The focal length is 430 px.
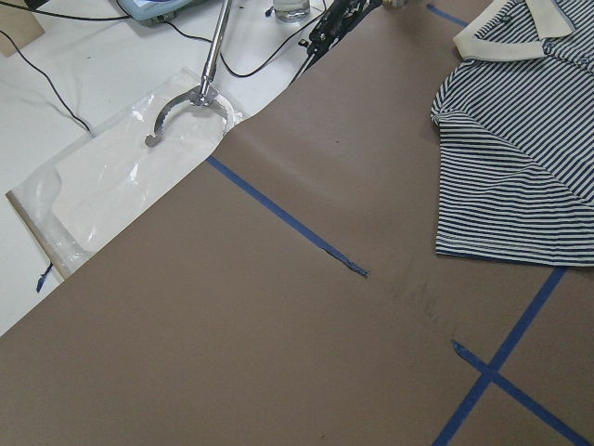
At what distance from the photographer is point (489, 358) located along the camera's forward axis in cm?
40.5

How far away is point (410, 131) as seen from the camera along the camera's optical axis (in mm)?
542

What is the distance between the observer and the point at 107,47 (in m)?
0.843

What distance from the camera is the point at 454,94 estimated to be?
22.02 inches

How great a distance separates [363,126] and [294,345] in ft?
0.942

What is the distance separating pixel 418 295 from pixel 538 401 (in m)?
0.139

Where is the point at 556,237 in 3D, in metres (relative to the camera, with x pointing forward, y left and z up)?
(0.453, -0.272, -0.013)

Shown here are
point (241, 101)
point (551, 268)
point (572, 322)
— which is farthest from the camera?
point (241, 101)

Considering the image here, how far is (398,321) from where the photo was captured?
1.411 feet

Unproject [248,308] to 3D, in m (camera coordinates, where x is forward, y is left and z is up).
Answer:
(0.452, 0.051, -0.087)

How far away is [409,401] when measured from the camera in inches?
15.54

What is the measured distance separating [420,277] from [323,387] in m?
0.150

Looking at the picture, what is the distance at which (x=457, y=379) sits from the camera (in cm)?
40.0

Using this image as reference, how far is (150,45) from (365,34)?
1.438ft

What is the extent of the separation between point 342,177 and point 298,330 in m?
0.190

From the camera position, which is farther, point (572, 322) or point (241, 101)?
point (241, 101)

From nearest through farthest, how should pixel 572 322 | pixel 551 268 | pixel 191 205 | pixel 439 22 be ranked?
pixel 572 322, pixel 551 268, pixel 191 205, pixel 439 22

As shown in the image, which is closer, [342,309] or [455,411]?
[455,411]

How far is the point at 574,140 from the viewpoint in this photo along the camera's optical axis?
509mm

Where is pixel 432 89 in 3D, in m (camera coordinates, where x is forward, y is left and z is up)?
(0.570, -0.179, 0.179)

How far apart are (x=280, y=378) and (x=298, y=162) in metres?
0.256

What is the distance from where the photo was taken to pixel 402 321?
0.430 meters

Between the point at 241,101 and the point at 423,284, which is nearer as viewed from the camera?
the point at 423,284
